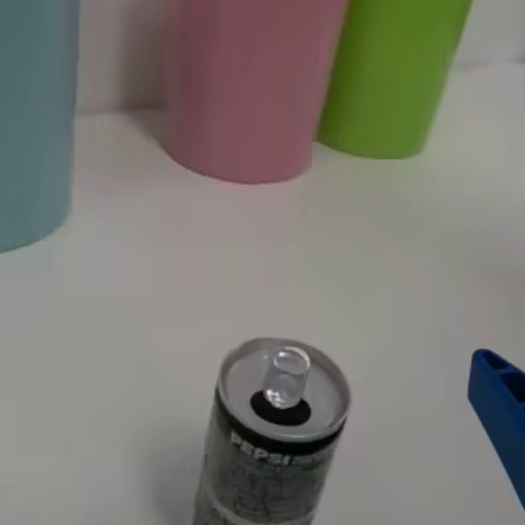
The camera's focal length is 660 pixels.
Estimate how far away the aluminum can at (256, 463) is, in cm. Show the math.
Actual size ~ 4.9 cm
Opposite edges: (204, 450), (326, 481)
Size in pixels = sqrt((326 - 204)**2 + (481 - 450)**2) = 126 px
Depth = focal length * actual size / size in pixels = 660 * 4.9 / 126 = 25.7 cm
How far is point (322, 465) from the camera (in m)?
0.251
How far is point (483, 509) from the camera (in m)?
0.334
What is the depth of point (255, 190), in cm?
59.7
